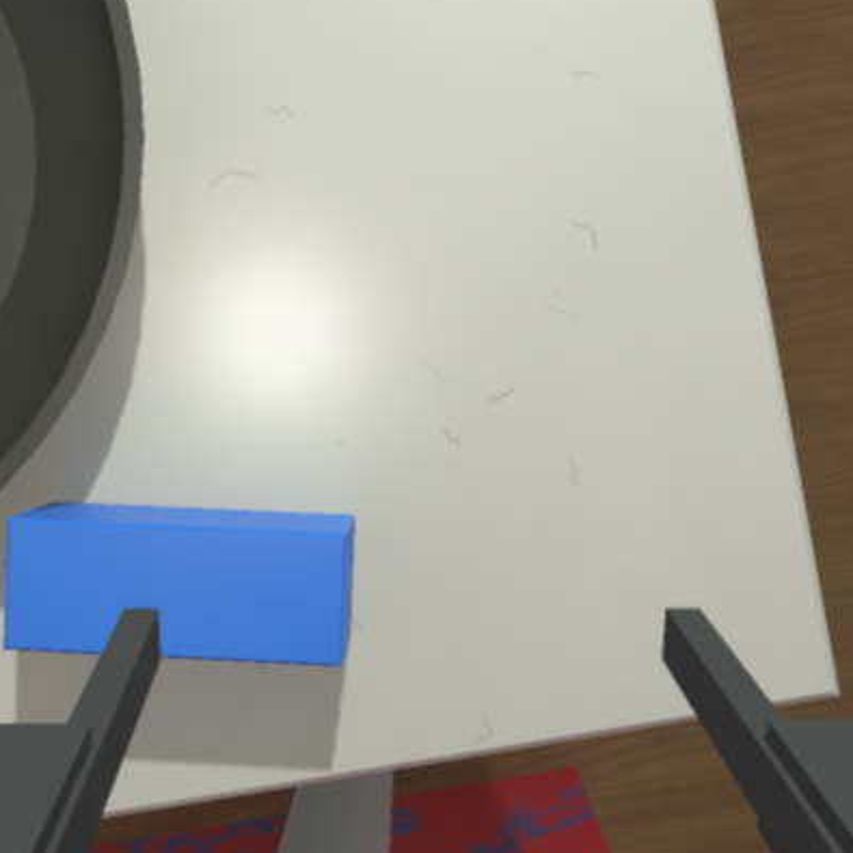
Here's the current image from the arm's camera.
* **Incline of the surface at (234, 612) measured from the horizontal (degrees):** 0
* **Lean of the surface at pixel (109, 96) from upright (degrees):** 44
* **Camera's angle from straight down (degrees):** 3
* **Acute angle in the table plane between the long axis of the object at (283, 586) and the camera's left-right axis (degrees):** 2
